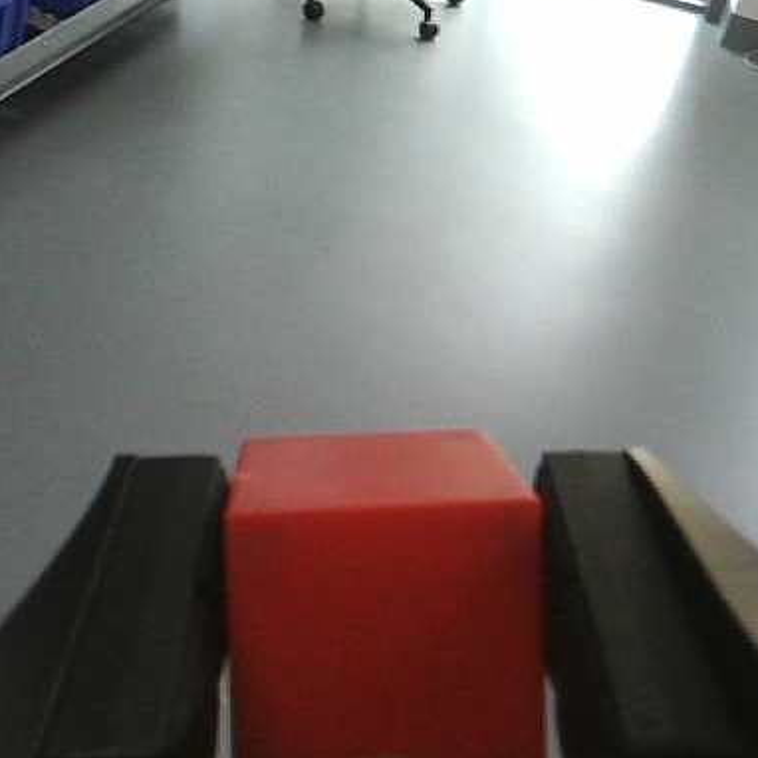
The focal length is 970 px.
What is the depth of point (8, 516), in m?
1.305
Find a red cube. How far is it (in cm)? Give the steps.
Location: (383, 552)
Endpoints: (229, 600), (541, 595)
Span in the image = sqrt((541 - 229)^2 + (600 - 595)^2) = 312 px
True span ≈ 3.2 cm
Distance from the camera = focal length * true span / span in the image = 970 * 3.2 / 312 = 9.9 cm
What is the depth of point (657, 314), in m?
1.966
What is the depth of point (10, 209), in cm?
187.4
